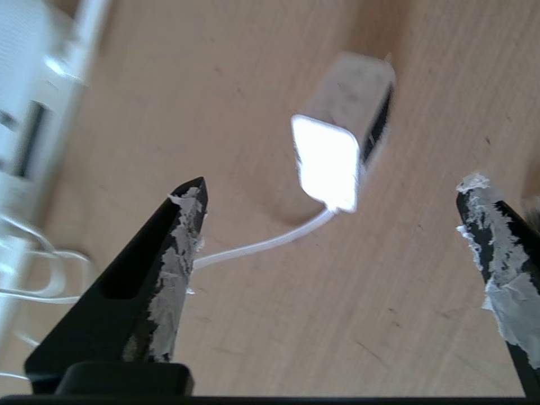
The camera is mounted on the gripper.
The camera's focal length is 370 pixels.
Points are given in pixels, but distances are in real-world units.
| spatial distance point <320, 139> to point <57, 295> | 26.6 centimetres |
| Distance (point <252, 181>, point <244, 215>) | 2.2 centimetres |
| camera range to point <124, 41> | 27.8 centimetres |
| Euclidean point <59, 39>–point <399, 41> | 23.9 centimetres |
| point <57, 295> depth | 30.3 centimetres |
| distance camera to point <320, 139> | 14.1 centimetres |
